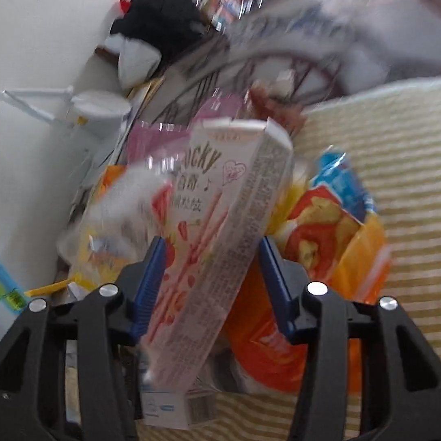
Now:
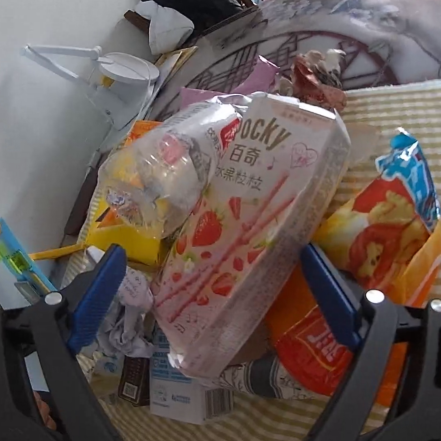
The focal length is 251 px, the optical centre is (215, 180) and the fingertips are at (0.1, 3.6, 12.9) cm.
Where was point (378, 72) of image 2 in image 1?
[329, 86]
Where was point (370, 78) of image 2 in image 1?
[320, 94]
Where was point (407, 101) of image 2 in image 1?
[355, 112]
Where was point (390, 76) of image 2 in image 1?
[339, 89]
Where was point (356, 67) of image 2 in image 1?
[307, 84]
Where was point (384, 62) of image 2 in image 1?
[334, 76]
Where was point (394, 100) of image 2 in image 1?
[342, 113]
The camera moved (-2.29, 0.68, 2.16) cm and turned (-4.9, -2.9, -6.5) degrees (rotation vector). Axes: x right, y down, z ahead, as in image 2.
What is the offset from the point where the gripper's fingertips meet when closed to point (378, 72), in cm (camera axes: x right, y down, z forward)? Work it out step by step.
Same point in image 1: (329, 86)
Lens distortion: too large to triangulate
Estimated depth ~ 20.0 cm
Right of the camera ~ 16.9 cm
Down from the camera ~ -11.2 cm
Offset = (right, down, depth) - fingertips = (16.9, -11.2, 20.0) - (0.1, 3.6, 12.9) = (16.8, -14.8, 7.1) cm
Between the fingers? no
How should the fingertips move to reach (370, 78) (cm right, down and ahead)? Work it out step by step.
Same point in image 1: (320, 94)
Lens distortion: too large to triangulate
Estimated depth ~ 20.4 cm
Right of the camera ~ 15.8 cm
Down from the camera ~ -10.3 cm
Offset = (right, down, depth) - fingertips = (15.8, -10.3, 20.4) - (0.1, 3.6, 12.9) = (15.7, -13.9, 7.5) cm
Between the fingers? no
